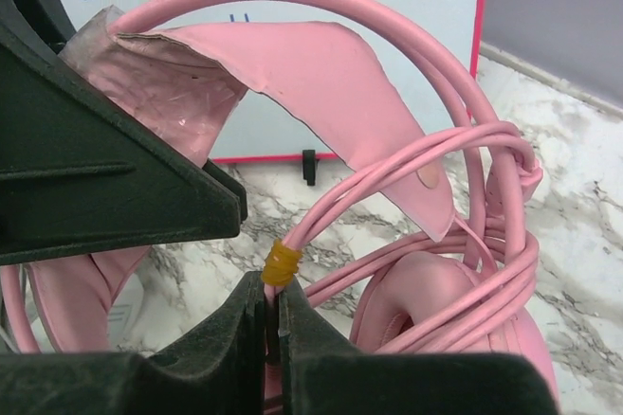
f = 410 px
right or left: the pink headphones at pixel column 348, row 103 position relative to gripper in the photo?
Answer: right
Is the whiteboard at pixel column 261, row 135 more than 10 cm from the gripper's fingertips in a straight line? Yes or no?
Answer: yes
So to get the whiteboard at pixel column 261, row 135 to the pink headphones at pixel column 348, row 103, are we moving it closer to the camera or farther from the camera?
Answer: closer
